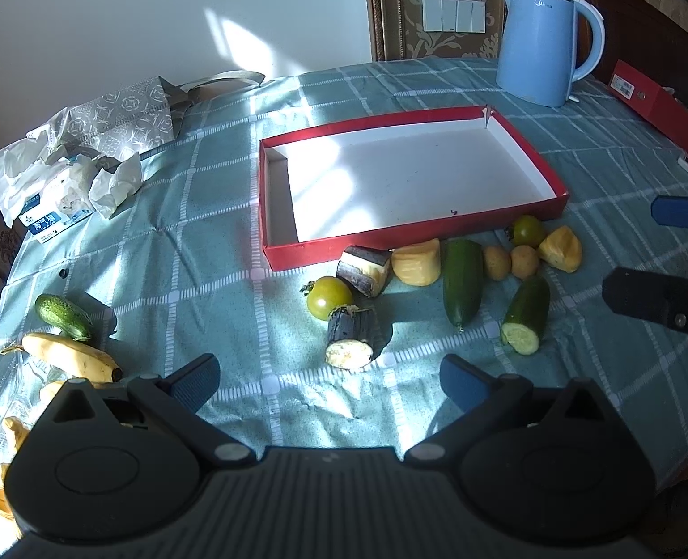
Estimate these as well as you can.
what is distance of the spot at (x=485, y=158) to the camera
Its depth is about 36.9 cm.

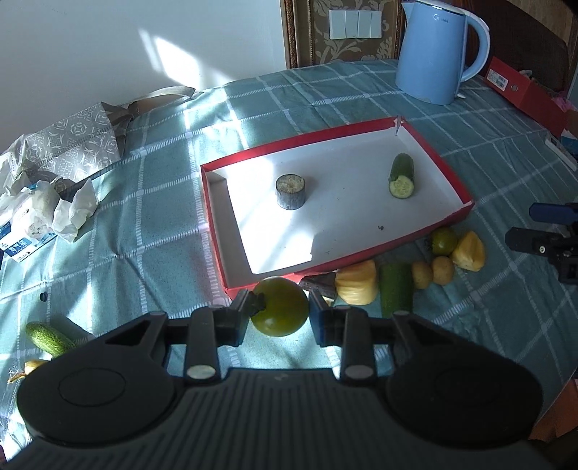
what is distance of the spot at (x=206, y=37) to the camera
Its depth is about 55.5 cm.

